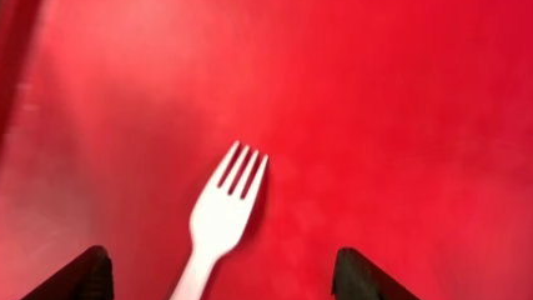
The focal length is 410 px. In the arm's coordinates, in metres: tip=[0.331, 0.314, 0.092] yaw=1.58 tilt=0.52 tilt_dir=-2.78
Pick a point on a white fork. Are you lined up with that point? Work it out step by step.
White fork: at (221, 211)
Where the gripper would land: (264, 202)
Gap right in the picture ≈ -0.020 m
Gap up in the picture ≈ -0.005 m
Picture right, in the arm's axes = (cos(yaw), sin(yaw)) = (cos(1.58), sin(1.58)) = (-0.009, 1.000)
Picture up, in the arm's axes = (-sin(yaw), cos(yaw)) = (-1.000, -0.009)
Move = gap right × picture right + gap up × picture up = -0.020 × (-0.009, 1.000) + (-0.005) × (-1.000, -0.009) = (0.005, -0.020) m
Target = tip + move = (0.331, 0.314) + (0.005, -0.020) = (0.336, 0.294) m
Distance to move = √(0.005² + (-0.020)²) = 0.021 m
Lined up (within 0.02 m)? 0.021 ≥ 0.02, so no
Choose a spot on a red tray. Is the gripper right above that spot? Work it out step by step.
Red tray: at (377, 33)
Where the gripper would land: (264, 202)
Gap right in the picture ≈ 0.052 m
Gap up in the picture ≈ 0.079 m
Picture right, in the arm's axes = (cos(yaw), sin(yaw)) = (cos(1.58), sin(1.58)) = (-0.009, 1.000)
Picture up, in the arm's axes = (-sin(yaw), cos(yaw)) = (-1.000, -0.009)
Move = gap right × picture right + gap up × picture up = 0.052 × (-0.009, 1.000) + 0.079 × (-1.000, -0.009) = (-0.079, 0.051) m
Target = tip + move = (0.331, 0.314) + (-0.079, 0.051) = (0.252, 0.365) m
Distance to move = √((-0.079)² + 0.051²) = 0.094 m
Lined up (within 0.02 m)? 0.094 ≥ 0.02, so no
